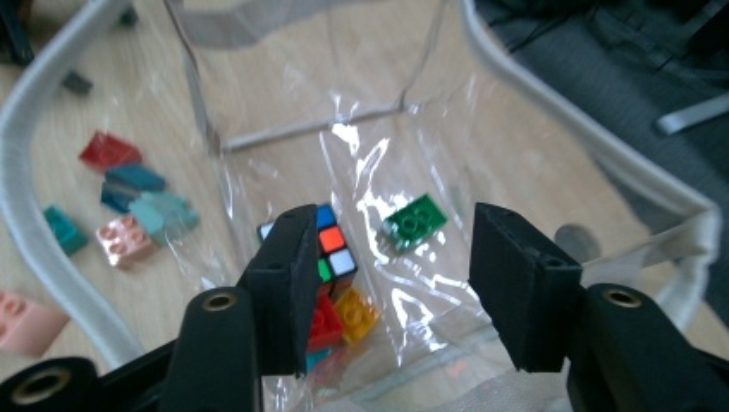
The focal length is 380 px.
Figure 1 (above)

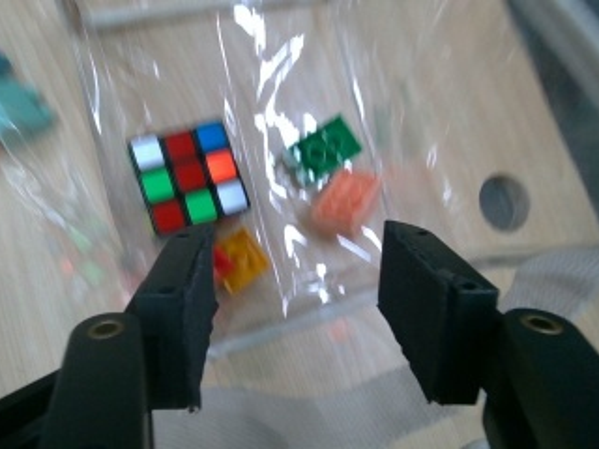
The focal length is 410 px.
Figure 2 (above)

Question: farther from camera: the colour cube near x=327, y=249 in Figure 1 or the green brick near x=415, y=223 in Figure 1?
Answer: green brick

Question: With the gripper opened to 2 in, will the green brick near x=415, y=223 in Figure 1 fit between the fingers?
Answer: Yes

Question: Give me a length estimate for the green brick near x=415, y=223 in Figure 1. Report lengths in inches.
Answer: 2.3

